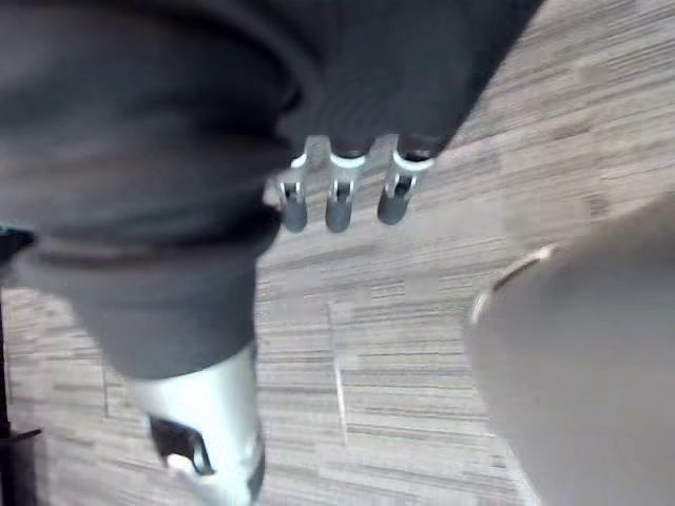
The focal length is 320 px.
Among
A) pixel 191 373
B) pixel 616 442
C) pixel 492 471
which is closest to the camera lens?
pixel 191 373

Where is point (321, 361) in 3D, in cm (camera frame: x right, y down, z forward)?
(-1.7, 21.8, 73.1)

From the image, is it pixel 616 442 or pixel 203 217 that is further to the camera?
pixel 616 442

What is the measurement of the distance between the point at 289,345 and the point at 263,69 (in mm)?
773

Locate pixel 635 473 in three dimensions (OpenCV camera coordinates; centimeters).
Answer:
(9.2, 6.2, 9.2)

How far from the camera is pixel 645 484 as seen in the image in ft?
0.292

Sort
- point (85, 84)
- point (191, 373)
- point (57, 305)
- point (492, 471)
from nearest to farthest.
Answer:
point (85, 84) < point (191, 373) < point (492, 471) < point (57, 305)

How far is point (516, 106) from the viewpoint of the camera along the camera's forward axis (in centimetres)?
54.2

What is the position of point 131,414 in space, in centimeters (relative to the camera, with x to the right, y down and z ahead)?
(-69.0, 52.0, 111.4)

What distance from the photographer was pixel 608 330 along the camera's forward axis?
0.320ft

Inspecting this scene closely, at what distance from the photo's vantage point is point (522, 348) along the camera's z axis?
13.0 cm

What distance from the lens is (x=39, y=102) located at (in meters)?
0.031

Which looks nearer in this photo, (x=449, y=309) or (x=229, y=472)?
(x=229, y=472)

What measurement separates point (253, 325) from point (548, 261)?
12.4 cm

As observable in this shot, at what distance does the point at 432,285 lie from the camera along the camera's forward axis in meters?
0.607

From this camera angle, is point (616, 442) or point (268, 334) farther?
point (268, 334)

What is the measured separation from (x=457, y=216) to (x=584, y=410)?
0.524 meters

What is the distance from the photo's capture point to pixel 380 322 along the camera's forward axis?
2.165ft

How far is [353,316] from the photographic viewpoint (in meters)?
0.690

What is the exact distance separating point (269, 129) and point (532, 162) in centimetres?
61.6

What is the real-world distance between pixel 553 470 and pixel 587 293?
0.228ft

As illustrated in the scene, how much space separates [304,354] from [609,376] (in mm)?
696

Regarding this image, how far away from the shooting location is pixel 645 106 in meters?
0.455
